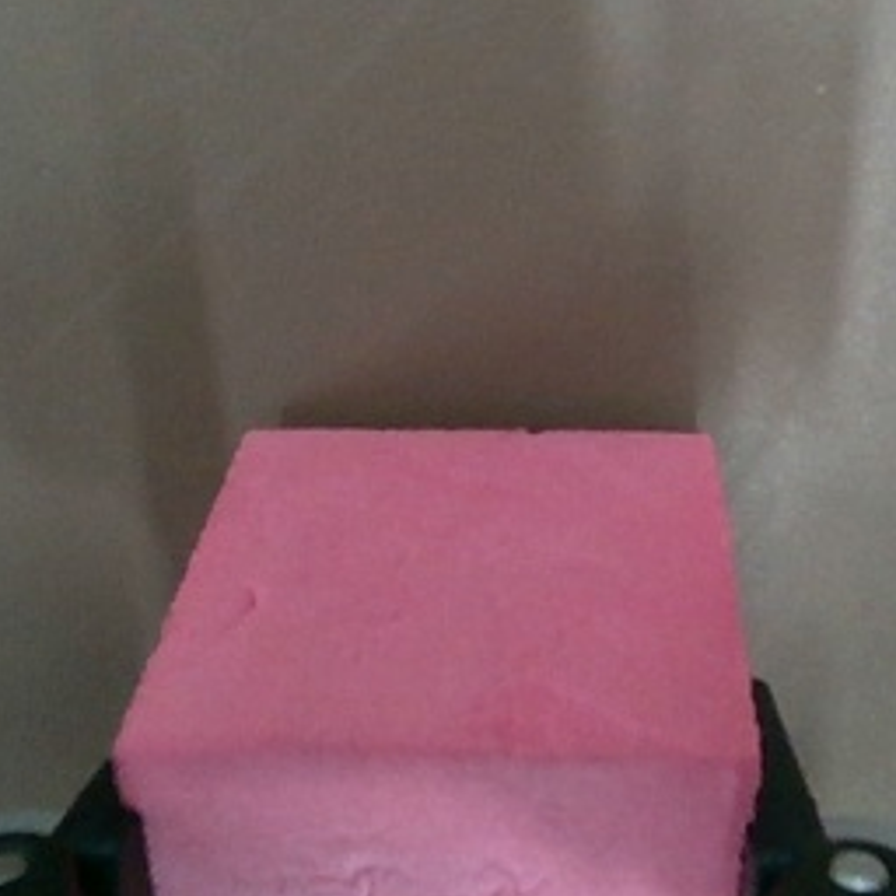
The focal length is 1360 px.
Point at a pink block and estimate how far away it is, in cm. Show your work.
Pixel: (435, 757)
Edge pixels: (117, 768), (754, 768)
Apparent size = 754 - 117 = 637 px
Actual size ≈ 5.7 cm
Distance from the camera = focal length · actual size / apparent size = 1360 · 5.7 / 637 = 12.2 cm
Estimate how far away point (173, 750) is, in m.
0.12
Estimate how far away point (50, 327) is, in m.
0.17
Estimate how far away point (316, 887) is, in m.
0.12
